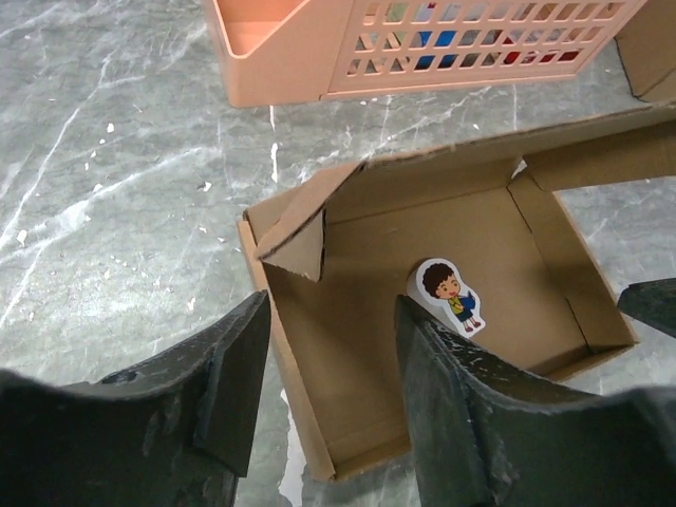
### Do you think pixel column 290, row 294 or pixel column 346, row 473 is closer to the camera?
pixel column 346, row 473

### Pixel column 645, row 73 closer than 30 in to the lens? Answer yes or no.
yes

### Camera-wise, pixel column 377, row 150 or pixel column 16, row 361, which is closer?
pixel column 16, row 361

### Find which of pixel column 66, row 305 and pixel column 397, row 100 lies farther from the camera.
pixel column 397, row 100

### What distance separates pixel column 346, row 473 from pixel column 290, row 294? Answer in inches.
3.8

